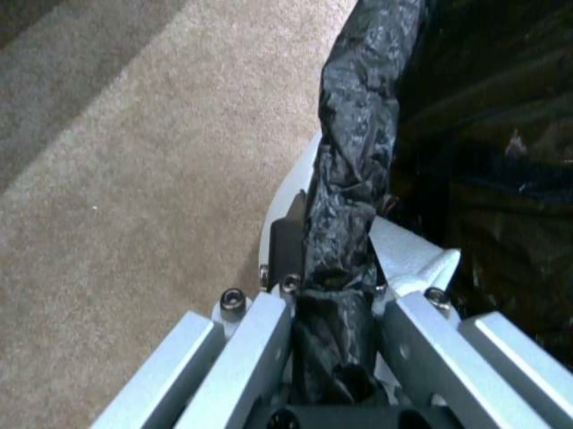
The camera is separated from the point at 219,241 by 15.5 inches.
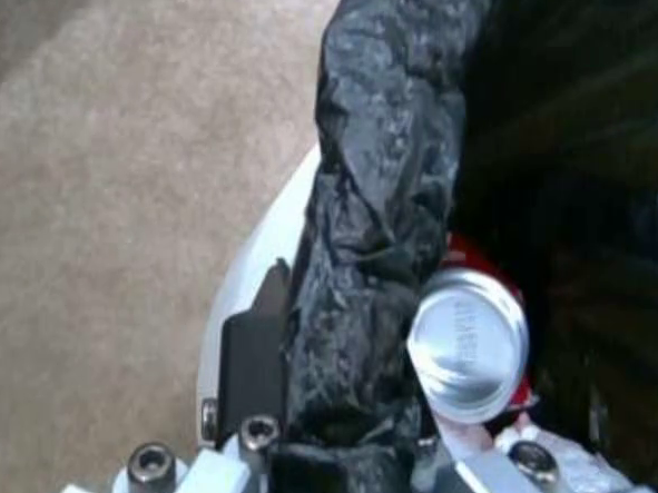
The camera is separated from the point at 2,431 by 15.0 inches.
